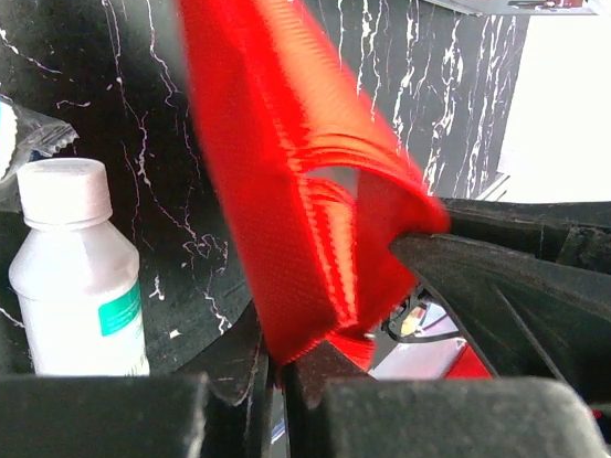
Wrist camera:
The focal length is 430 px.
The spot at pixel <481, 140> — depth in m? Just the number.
0.581
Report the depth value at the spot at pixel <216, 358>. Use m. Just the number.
0.085
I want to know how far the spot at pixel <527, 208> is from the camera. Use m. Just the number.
0.155
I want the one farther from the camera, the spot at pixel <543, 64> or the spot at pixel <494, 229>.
spot at pixel <543, 64>
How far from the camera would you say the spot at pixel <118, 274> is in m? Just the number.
0.155
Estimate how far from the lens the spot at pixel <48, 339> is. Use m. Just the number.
0.149
